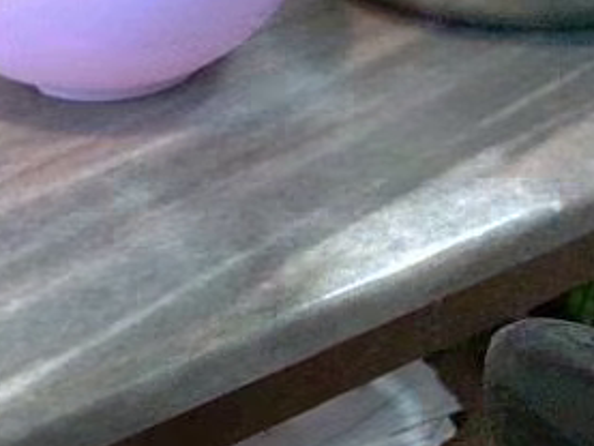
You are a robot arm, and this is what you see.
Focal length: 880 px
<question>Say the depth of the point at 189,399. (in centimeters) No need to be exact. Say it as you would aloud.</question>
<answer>nineteen centimetres</answer>
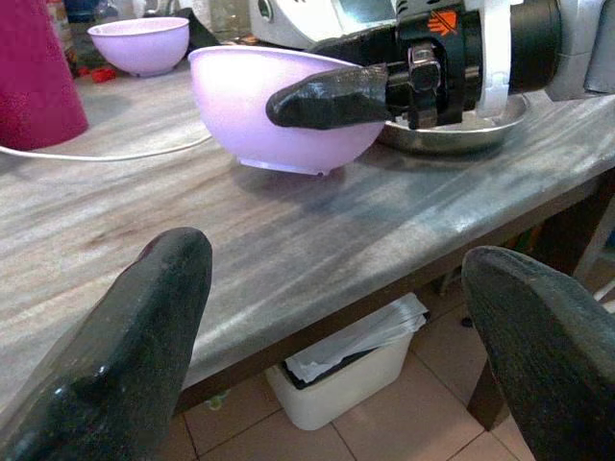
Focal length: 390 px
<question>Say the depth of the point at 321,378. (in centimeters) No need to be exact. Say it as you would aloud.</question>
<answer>seventy-one centimetres</answer>
